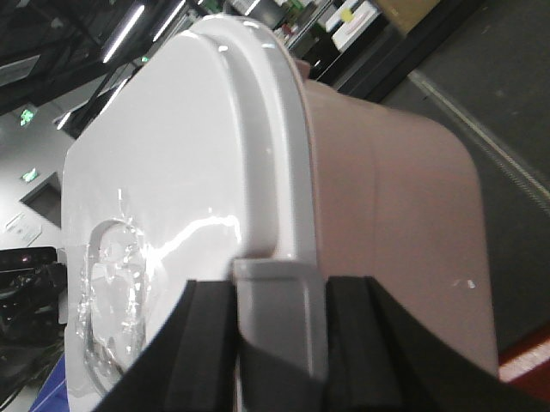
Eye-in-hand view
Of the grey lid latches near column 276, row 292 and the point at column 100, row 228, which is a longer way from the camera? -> the point at column 100, row 228
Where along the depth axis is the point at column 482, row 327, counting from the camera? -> about 18.4 cm
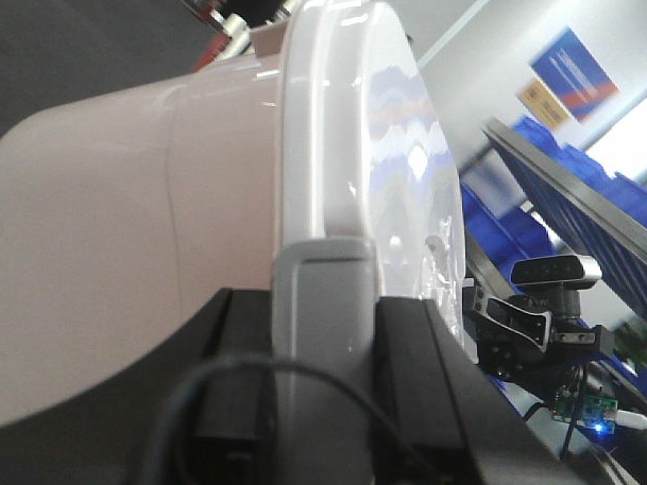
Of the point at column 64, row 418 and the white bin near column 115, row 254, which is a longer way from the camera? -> the white bin near column 115, row 254
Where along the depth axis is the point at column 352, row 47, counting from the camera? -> about 12.5 cm
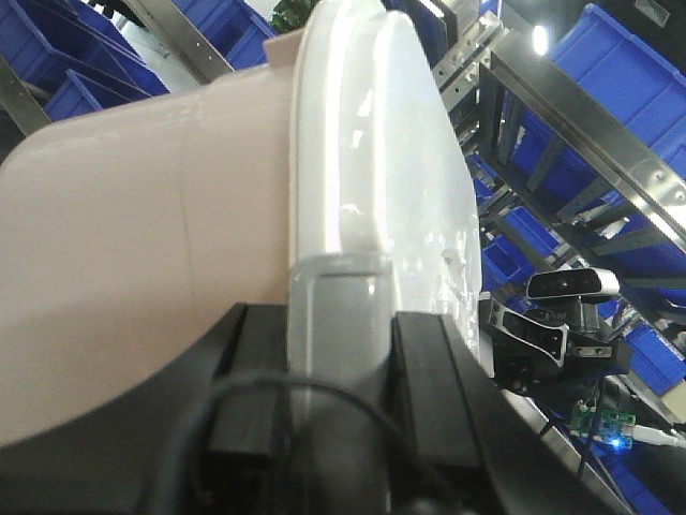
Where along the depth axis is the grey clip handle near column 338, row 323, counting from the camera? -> about 9.5 cm
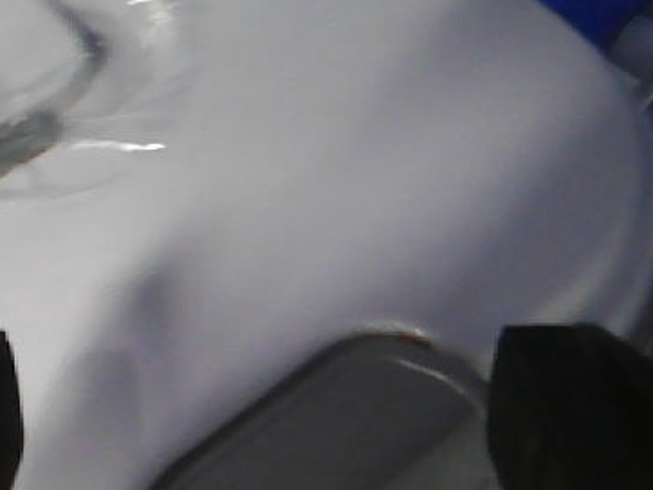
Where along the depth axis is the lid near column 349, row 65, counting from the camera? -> about 20.9 cm
